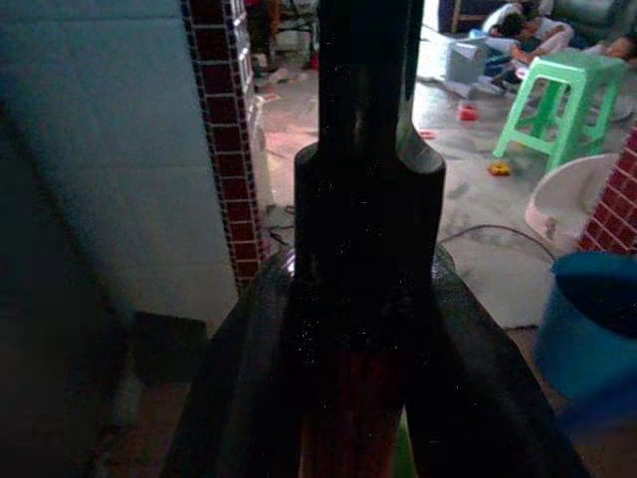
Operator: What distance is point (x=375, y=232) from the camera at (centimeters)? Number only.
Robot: 6.2
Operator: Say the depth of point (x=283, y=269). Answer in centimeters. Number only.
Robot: 7.3
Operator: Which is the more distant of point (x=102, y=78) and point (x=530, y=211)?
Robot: point (x=530, y=211)
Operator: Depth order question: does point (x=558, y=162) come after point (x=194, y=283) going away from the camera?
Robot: yes
